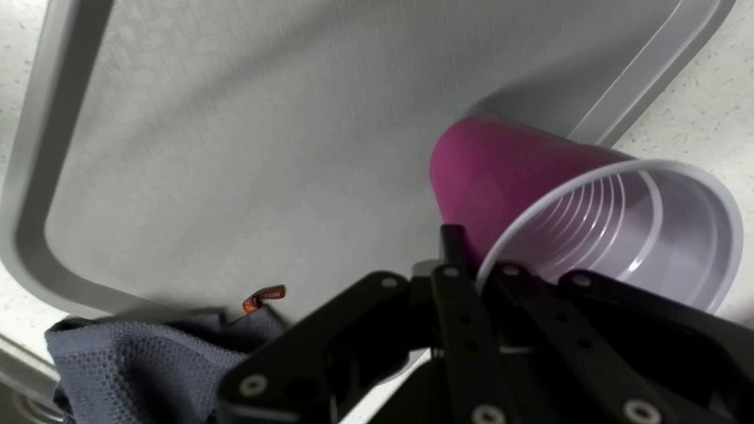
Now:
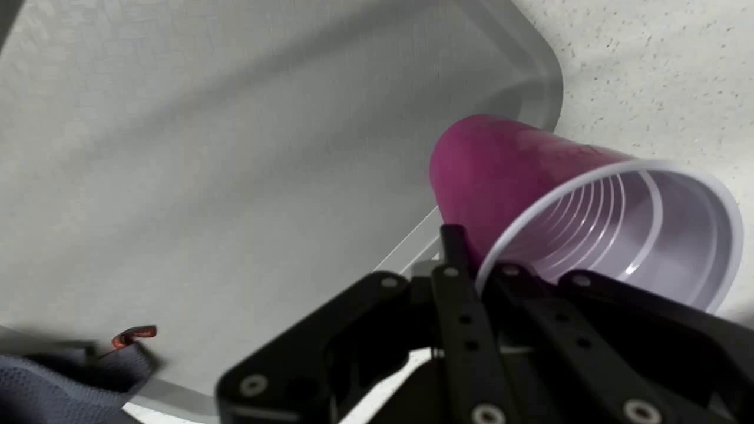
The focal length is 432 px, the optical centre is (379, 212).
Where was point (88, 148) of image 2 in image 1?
[214, 87]
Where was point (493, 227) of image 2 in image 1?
on the gripper
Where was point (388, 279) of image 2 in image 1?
on the gripper
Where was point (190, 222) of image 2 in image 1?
[318, 163]
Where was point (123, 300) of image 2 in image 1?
[252, 260]
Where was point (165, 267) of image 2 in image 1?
[293, 219]
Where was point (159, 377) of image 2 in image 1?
hidden
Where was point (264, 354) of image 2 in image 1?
on the gripper
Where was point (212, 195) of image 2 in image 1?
[340, 129]
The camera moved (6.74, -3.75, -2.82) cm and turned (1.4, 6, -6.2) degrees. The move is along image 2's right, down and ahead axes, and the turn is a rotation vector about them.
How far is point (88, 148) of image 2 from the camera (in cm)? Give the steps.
Match in image 1: (214, 87)
Lens distortion: small
Corrected for the turn = (214, 87) rotated by (-1.4, -6, 6.2) degrees = (176, 73)
Shift in x = 176 - 88 = 88 px
Pixels from centre = 176 - 379 = -203 px
Depth = (focal length * move right - pixels from centre * move ahead) / shift = (432 * 6.74 - (-203) * (-2.82)) / 88 = (2911.68 - 572.46) / 88 = 2339.22 / 88 = 26.6 cm
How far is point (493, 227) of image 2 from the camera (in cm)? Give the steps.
Match in image 1: it moves with the camera, so can't triangulate
Depth by eye ≈ 14.0 cm
